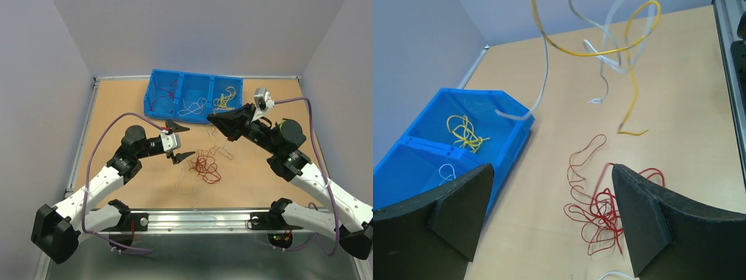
Prompt: What's the z-distance of the blue bin at (510, 145) from the camera, in inches? Digits only.
Response: 17.6

Prompt: depth from camera for point (693, 121)
Give it in inches. Digits only.
Response: 16.0

Prompt: Tell me the distance between the camera and point (440, 67). Give it in inches. Digits only.
Response: 27.7

Prompt: Is distance camera to point (451, 134) smaller than 40 in?
Response: yes

